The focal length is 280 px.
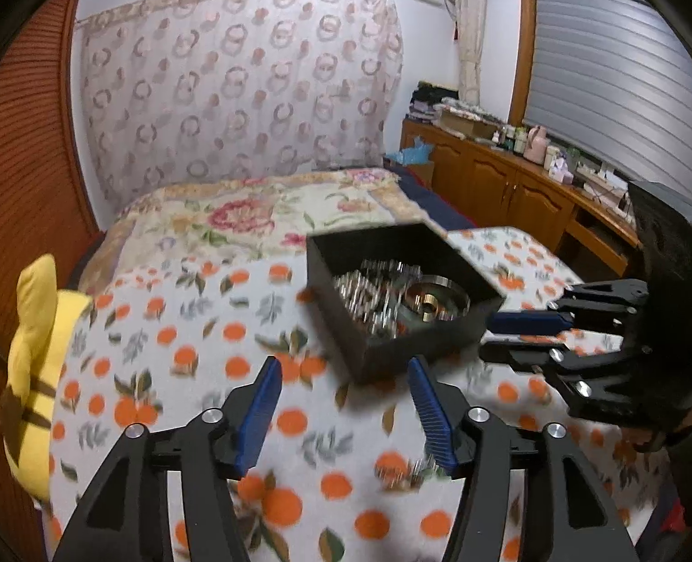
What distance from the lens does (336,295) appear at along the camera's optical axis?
0.193 metres

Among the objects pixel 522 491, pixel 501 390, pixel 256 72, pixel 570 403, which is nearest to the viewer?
pixel 570 403

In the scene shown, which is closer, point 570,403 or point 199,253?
point 570,403

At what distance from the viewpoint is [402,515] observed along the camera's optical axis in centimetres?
12.2

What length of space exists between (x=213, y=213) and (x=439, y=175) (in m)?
1.511

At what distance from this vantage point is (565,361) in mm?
109

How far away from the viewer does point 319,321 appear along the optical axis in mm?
243

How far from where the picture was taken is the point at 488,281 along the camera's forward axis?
8.42 inches

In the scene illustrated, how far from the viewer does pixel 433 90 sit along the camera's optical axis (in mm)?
1671

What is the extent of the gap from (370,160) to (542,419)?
2.217 m

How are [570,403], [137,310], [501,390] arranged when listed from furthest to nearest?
[137,310], [501,390], [570,403]

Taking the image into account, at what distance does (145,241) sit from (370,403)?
0.919 m

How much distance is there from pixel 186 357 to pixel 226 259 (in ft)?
1.955

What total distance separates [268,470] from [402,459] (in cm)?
8.7

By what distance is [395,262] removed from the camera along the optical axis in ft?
0.968

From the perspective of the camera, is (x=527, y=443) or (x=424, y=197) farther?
(x=424, y=197)

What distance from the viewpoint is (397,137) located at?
6.875ft

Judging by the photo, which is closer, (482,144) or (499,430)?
(499,430)

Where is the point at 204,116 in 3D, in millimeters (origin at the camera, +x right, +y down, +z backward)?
(-937, -1102, -1446)

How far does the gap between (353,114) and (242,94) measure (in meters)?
0.824

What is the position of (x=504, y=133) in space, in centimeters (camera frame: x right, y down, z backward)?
(106.9, -101.5, -148.2)

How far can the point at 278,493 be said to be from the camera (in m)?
0.129

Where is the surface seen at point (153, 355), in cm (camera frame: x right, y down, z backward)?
(-16.6, 6.2, -19.3)
